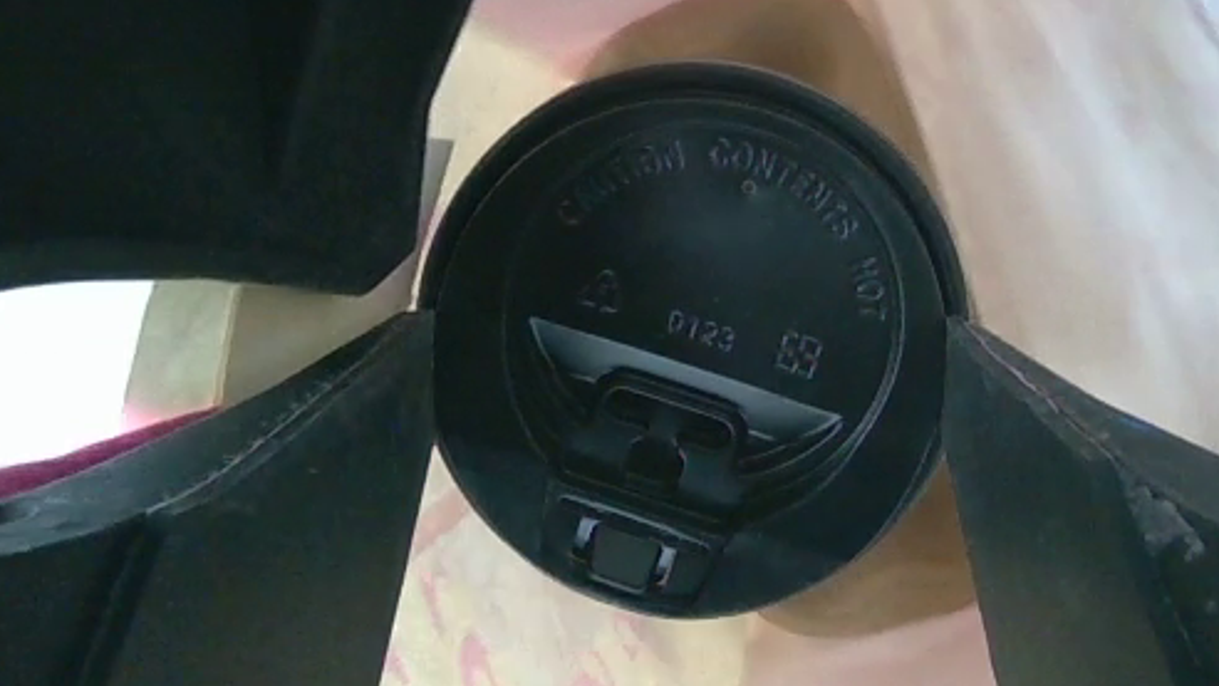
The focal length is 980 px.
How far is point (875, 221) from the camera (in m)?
0.144
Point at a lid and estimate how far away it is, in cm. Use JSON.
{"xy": [694, 288], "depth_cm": 14.6}
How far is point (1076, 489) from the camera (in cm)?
9.5
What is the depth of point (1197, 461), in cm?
9.1
